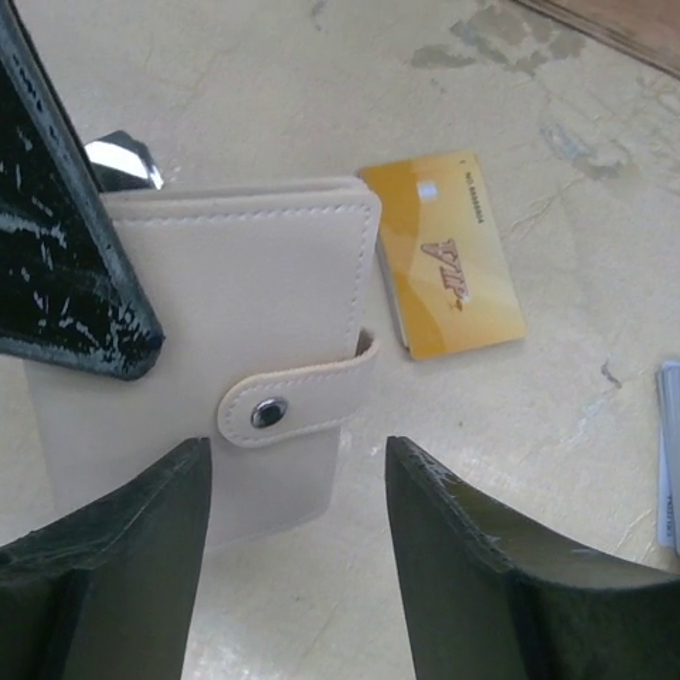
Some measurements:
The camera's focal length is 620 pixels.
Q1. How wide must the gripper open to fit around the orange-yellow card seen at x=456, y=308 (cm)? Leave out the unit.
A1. 5.6

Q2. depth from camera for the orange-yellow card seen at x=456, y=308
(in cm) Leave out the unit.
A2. 27.5

